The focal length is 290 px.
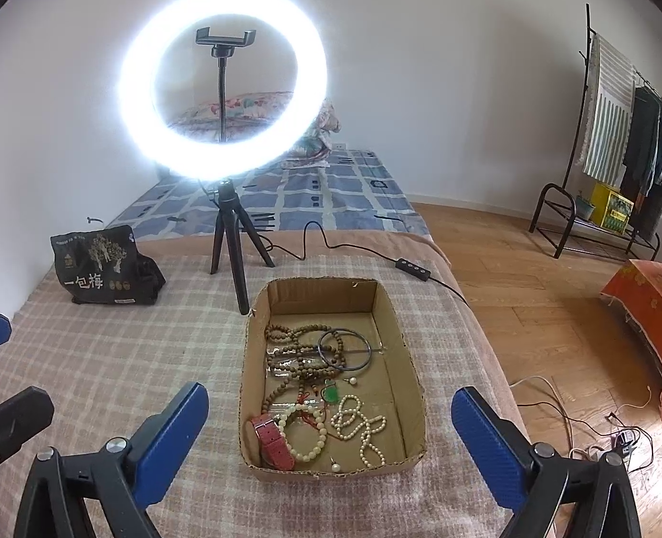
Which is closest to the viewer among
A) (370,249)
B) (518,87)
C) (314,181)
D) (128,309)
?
(128,309)

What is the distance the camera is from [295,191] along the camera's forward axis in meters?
0.95

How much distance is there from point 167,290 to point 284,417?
1.107 feet

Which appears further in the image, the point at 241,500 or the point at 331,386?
the point at 331,386

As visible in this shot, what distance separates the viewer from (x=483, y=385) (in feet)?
1.09

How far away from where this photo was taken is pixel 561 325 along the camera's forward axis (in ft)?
2.97

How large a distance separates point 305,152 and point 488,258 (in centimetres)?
97.5

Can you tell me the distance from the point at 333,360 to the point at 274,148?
11.31 inches

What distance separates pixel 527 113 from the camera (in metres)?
1.37

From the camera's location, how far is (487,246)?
4.550ft

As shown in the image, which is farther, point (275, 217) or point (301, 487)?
point (275, 217)

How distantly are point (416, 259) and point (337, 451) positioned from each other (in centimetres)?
42.6

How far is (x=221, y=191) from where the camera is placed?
0.40 meters

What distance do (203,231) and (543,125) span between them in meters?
2.06

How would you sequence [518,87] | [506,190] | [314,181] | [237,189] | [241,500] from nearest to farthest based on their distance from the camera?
[241,500], [237,189], [314,181], [518,87], [506,190]

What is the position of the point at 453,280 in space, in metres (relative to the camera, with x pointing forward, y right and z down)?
(0.564, 0.249, 0.020)

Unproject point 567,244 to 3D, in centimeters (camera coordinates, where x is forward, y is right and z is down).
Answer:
(151.3, 159.8, -21.7)

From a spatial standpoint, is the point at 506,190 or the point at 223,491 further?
the point at 506,190

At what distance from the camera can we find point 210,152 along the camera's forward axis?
13.76 inches

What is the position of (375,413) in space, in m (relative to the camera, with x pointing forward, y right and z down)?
(0.301, 0.051, 0.162)

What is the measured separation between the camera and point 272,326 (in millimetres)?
400

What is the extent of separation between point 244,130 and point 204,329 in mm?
938

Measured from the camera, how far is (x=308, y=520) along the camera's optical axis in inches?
7.95
